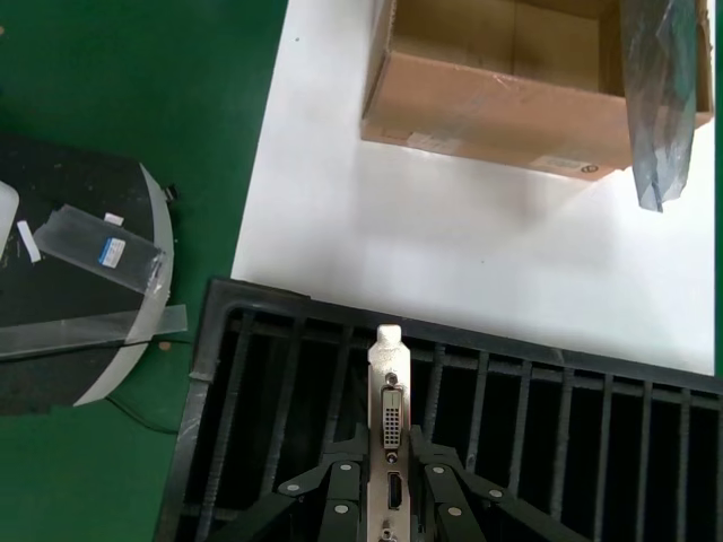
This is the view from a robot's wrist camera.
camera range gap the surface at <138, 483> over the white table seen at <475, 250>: 53.0 cm
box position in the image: <486, 107>
